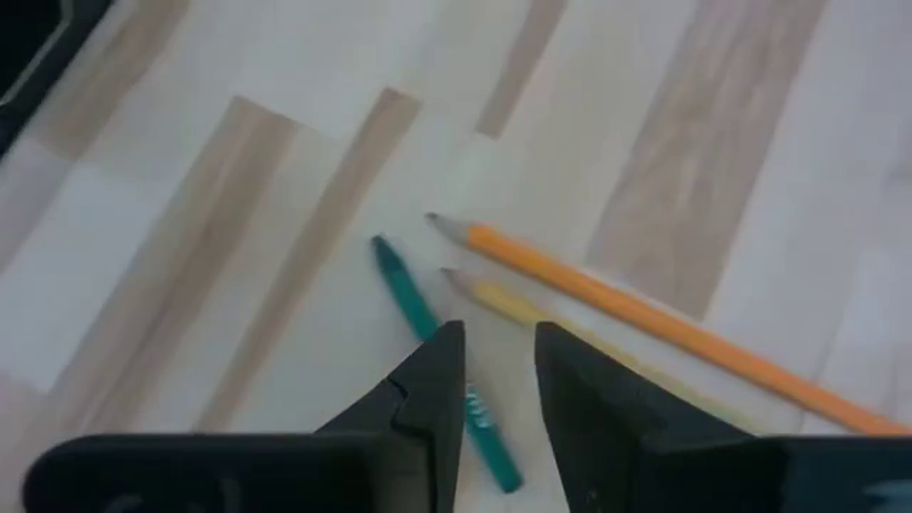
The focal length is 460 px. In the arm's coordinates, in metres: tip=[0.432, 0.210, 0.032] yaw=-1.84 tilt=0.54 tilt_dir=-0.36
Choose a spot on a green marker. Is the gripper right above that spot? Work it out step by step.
Green marker: pixel (413, 305)
Spot straight below the gripper: (480, 339)
Error right in the picture ≈ -0.022 m
Error up in the picture ≈ 0.011 m
Picture right, in the arm's axes = (cos(yaw), sin(yaw)) = (cos(-1.84), sin(-1.84)) = (-0.266, -0.964)
Picture up, in the arm's axes = (-sin(yaw), cos(yaw)) = (0.964, -0.266)
Move = error right · picture right + error up · picture up = -0.022 · (-0.266, -0.964) + 0.011 · (0.964, -0.266) = (0.016, 0.018) m
New position = tip + move = (0.432, 0.210) + (0.016, 0.018) = (0.448, 0.228) m
Length of the move = √(0.016² + 0.018²) = 0.024 m
Lined up (within 0.02 m)? 0.024 ≥ 0.02, so no
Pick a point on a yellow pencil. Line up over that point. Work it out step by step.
Yellow pencil: pixel (482, 291)
Spot straight below the gripper: (480, 339)
Error right in the picture ≈ 0.001 m
Error up in the picture ≈ 0.016 m
Picture right, in the arm's axes = (cos(yaw), sin(yaw)) = (cos(-1.84), sin(-1.84)) = (-0.266, -0.964)
Picture up, in the arm's axes = (-sin(yaw), cos(yaw)) = (0.964, -0.266)
Move = error right · picture right + error up · picture up = 0.001 · (-0.266, -0.964) + 0.016 · (0.964, -0.266) = (0.015, -0.005) m
New position = tip + move = (0.432, 0.210) + (0.015, -0.005) = (0.447, 0.205) m
Length of the move = √(0.015² + (-0.005)²) = 0.016 m
Lined up to begin with (within 0.02 m)? 0.016 < 0.02, so yes
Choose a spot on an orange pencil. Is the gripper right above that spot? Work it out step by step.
Orange pencil: pixel (476, 235)
Spot straight below the gripper: (480, 339)
Error right in the picture ≈ -0.001 m
Error up in the picture ≈ 0.034 m
Picture right, in the arm's axes = (cos(yaw), sin(yaw)) = (cos(-1.84), sin(-1.84)) = (-0.266, -0.964)
Picture up, in the arm's axes = (-sin(yaw), cos(yaw)) = (0.964, -0.266)
Move = error right · picture right + error up · picture up = -0.001 · (-0.266, -0.964) + 0.034 · (0.964, -0.266) = (0.033, -0.008) m
New position = tip + move = (0.432, 0.210) + (0.033, -0.008) = (0.465, 0.202) m
Length of the move = √(0.033² + (-0.008)²) = 0.034 m
Lined up (within 0.02 m)? 0.034 ≥ 0.02, so no
